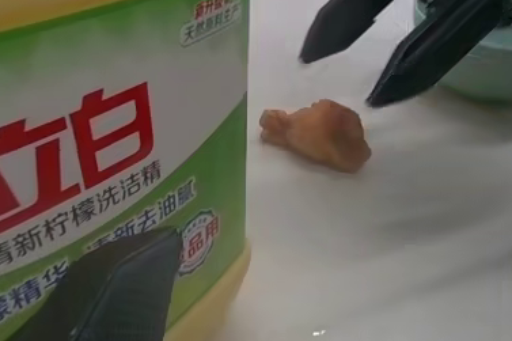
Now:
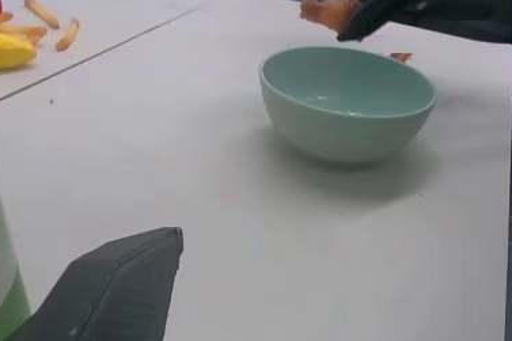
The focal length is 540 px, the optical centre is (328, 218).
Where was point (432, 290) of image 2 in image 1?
out of view
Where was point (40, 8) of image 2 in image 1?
out of view
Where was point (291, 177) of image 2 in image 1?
[433, 105]
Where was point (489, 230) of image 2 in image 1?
out of view
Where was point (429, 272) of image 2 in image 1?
out of view
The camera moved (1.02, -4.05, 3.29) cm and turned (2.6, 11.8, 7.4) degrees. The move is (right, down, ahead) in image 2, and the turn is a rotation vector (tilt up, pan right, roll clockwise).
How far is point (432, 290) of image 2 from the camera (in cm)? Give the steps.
Match in image 1: out of view, so can't triangulate
Depth: about 29.8 cm
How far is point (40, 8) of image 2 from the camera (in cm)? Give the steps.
Match in image 1: out of view, so can't triangulate
Depth: about 55.1 cm
